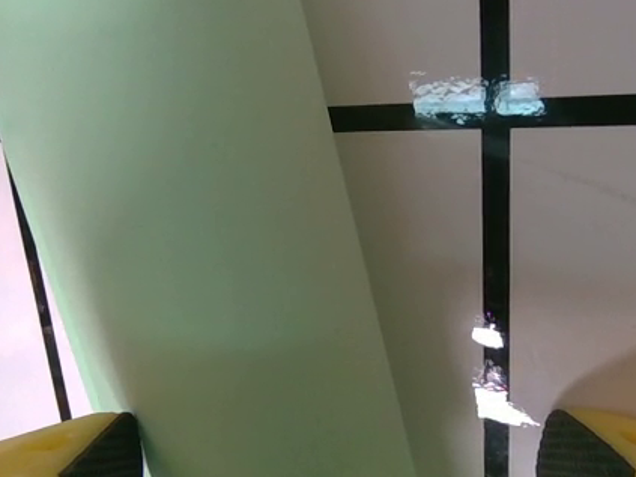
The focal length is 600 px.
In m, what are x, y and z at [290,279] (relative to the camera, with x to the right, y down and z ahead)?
(-0.004, 0.006, 0.090)

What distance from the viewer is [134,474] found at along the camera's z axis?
94mm

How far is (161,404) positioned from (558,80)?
7.9 cm

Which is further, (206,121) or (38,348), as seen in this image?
(38,348)

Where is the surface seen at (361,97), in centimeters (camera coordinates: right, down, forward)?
(0.7, -2.1, 8.9)

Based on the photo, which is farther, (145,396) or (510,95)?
(145,396)

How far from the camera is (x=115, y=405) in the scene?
11.2cm

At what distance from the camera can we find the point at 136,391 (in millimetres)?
103

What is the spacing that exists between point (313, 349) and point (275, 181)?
0.087 ft

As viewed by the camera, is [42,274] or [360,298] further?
[42,274]

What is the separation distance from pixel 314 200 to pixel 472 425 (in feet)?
0.148

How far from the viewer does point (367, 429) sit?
96mm

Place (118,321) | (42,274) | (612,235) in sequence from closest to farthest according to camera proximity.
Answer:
(612,235) < (118,321) < (42,274)

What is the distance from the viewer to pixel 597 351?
3.35 inches

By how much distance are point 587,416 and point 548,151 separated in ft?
0.123

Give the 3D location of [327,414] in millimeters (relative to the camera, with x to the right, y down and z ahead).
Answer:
(1, 28, 94)

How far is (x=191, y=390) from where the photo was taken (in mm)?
96

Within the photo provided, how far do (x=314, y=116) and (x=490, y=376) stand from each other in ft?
0.160

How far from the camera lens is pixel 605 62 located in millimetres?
74

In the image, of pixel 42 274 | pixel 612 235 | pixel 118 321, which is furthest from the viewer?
pixel 42 274

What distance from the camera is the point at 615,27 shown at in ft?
0.237

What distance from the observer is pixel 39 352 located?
14.1 centimetres
